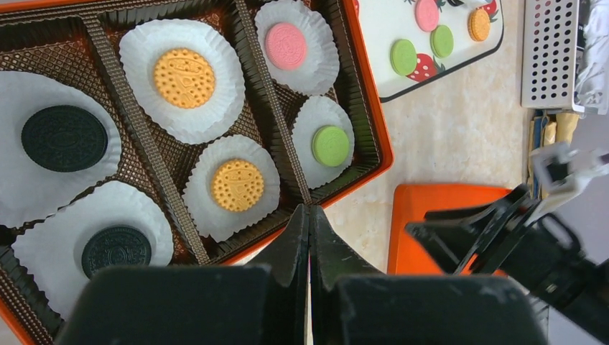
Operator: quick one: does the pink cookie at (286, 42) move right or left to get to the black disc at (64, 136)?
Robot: left
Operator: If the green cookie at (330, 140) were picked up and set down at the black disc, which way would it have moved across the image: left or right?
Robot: left
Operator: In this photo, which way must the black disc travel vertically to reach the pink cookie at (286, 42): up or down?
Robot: up
